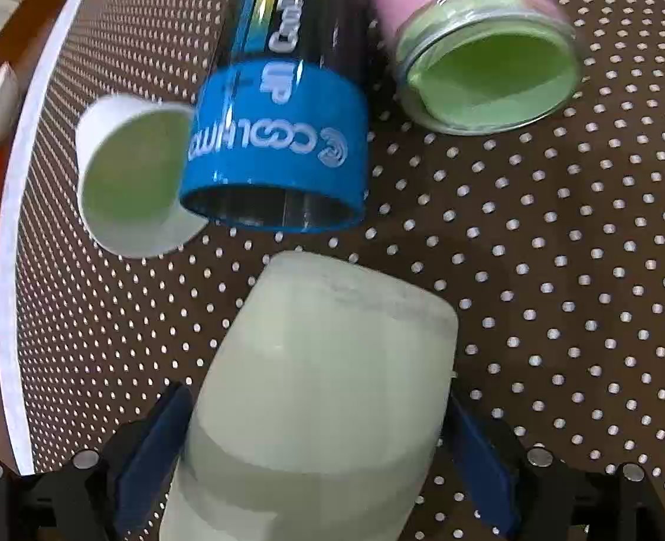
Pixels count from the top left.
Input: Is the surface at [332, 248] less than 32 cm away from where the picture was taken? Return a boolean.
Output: true
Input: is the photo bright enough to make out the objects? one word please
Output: yes
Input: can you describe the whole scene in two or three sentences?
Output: a table is covered with a dark brown cloth with white dots and a white edge on the left. a pale greenish-white cup-like object sits between two dark gripper fingers at the bottom. further up there's a white cup, a blue and black cylinder with white lettering, and a pinkish container with a green inside.
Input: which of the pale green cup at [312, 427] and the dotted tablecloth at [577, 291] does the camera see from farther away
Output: dotted tablecloth
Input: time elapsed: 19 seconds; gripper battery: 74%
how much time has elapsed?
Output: 19 seconds have elapsed.
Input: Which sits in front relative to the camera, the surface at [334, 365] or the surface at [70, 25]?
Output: surface at [334, 365]
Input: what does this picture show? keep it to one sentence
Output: a gripper is around a pale cup-like object above a brown polka dot cloth, with a blue and black cylinder and a couple of other containers nearby.
